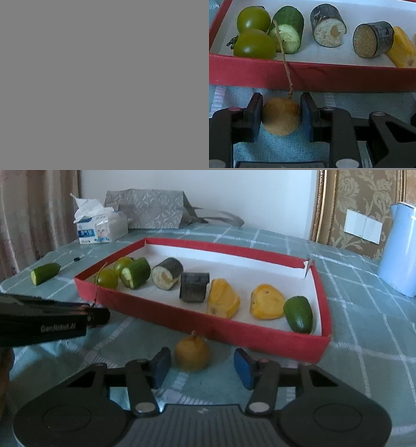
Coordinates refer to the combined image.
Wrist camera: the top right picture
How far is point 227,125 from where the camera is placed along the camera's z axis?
86 mm

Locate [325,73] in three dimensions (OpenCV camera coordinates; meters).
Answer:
(0.010, -0.008, 0.171)

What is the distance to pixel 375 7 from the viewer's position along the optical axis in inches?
12.84

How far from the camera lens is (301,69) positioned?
0.17 meters

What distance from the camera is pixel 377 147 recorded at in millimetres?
85

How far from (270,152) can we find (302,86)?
0.199 feet

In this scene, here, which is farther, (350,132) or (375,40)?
(375,40)

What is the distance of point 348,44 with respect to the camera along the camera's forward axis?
0.808ft

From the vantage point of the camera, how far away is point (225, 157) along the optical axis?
6.7 cm

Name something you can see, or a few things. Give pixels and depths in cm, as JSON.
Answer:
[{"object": "red tray", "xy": [344, 77], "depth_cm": 17.7}, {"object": "brown longan", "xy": [281, 116], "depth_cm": 13.0}]

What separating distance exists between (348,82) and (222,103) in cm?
10.0

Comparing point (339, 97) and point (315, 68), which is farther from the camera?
point (339, 97)

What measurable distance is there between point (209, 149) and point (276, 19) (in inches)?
6.32

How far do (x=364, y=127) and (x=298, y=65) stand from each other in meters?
0.08

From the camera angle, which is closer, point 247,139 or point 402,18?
point 247,139

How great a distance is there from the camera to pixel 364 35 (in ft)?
0.71

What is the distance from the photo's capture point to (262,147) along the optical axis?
0.480 ft

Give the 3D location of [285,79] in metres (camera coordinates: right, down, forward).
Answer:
(-0.020, -0.004, 0.173)
